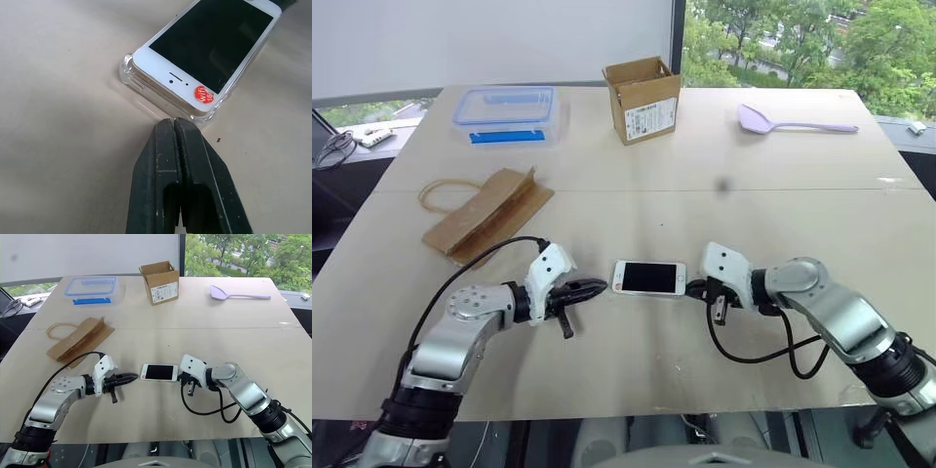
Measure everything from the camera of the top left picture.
From one end to the other, the small red sticker at pixel (203,94) is roughly 1.1 cm.
Relative to the camera, the small red sticker at pixel (203,94) sits at a depth of 10.5 cm.
